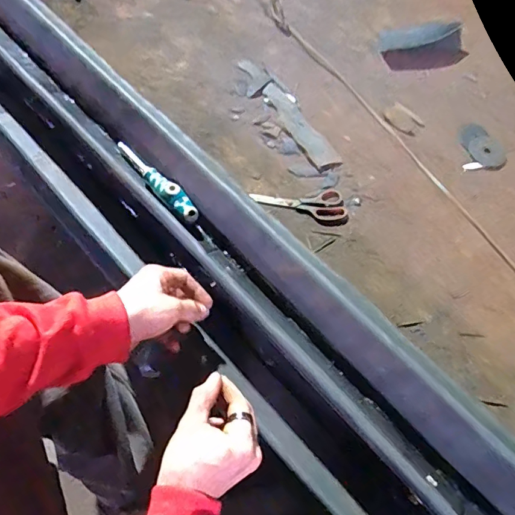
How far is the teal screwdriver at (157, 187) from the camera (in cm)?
58.7
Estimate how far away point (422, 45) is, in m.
1.07
